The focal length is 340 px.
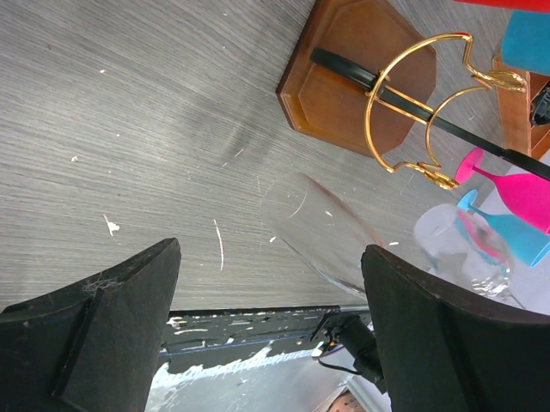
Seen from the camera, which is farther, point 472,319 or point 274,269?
point 274,269

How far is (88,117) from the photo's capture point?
229 millimetres

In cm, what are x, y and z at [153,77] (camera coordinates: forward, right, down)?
(23.8, -8.7, -9.3)

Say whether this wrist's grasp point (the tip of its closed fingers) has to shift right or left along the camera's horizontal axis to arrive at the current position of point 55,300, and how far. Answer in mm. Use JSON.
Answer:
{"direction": "left", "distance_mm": 49}

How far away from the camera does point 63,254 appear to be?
27.3cm

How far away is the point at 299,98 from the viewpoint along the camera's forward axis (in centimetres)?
30.0

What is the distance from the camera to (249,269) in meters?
0.423

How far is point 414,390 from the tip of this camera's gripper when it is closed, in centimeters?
7.7

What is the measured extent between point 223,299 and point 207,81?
273mm

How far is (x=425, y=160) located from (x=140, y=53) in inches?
17.26

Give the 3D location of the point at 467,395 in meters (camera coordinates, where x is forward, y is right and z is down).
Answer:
(0.072, 0.042, 0.041)

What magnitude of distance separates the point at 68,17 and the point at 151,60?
0.052 m

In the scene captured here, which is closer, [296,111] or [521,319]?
[521,319]

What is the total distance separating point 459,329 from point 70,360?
0.082 metres

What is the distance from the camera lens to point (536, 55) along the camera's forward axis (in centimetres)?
24.6

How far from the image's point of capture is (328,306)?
2.018 ft

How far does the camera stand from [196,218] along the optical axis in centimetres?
33.0

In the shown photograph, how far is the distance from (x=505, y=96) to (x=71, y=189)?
60.0 cm

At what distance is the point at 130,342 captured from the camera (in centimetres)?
9.6

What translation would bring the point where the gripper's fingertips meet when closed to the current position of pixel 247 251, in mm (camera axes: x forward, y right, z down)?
(252, -30, 36)

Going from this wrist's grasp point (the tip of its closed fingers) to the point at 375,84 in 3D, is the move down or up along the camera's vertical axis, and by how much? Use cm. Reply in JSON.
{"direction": "up", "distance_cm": 10.2}

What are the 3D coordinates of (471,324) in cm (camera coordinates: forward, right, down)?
(6.9, 4.0, 2.4)

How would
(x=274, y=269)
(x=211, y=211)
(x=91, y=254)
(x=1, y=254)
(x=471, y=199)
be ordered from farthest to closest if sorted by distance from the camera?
(x=471, y=199) → (x=274, y=269) → (x=211, y=211) → (x=91, y=254) → (x=1, y=254)

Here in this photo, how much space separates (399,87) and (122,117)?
28.0cm

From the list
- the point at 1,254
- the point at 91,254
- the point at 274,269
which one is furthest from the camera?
the point at 274,269

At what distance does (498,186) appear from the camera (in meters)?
0.577

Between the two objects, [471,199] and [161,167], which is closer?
[161,167]
